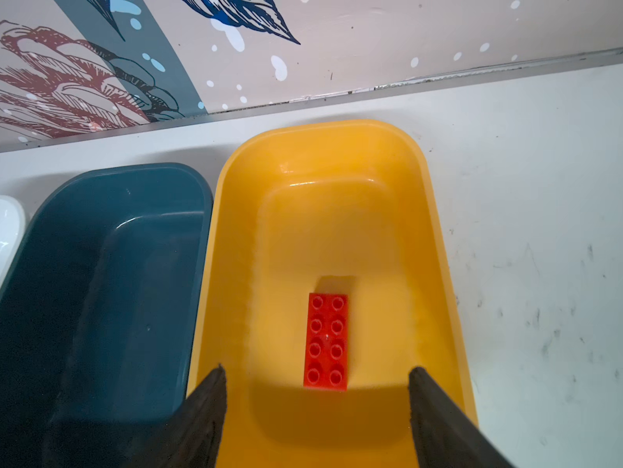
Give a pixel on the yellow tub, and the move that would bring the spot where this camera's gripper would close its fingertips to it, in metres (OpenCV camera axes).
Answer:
(431, 226), offset (0.079, -0.054, 0.079)

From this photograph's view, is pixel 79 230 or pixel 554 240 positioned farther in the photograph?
pixel 79 230

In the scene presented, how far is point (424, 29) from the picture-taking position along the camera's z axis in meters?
0.281

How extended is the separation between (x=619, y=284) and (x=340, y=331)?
0.224 meters

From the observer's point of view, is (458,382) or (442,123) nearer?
(458,382)

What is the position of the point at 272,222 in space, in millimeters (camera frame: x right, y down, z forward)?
(-38, -10, 262)

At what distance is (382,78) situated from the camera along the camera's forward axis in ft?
1.076

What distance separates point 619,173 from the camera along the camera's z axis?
22.9 cm

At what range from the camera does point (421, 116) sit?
285 mm

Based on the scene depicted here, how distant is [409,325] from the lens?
210 mm

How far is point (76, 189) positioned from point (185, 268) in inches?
4.51

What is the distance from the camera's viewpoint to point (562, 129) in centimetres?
25.3

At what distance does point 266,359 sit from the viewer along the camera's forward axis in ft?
0.720

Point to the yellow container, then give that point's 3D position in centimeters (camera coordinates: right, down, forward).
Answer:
[410,202], at (8.4, -2.5, 21.8)

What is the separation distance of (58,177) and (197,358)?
0.334m

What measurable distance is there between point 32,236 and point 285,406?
9.74 inches

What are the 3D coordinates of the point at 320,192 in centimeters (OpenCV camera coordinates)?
(1.0, -3.9, 26.4)

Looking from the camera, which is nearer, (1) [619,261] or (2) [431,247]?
(2) [431,247]

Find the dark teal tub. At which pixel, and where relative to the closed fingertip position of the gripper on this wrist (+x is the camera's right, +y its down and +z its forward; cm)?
[66,243], offset (-22.7, -4.1, 15.2)

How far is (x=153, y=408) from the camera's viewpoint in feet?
0.720
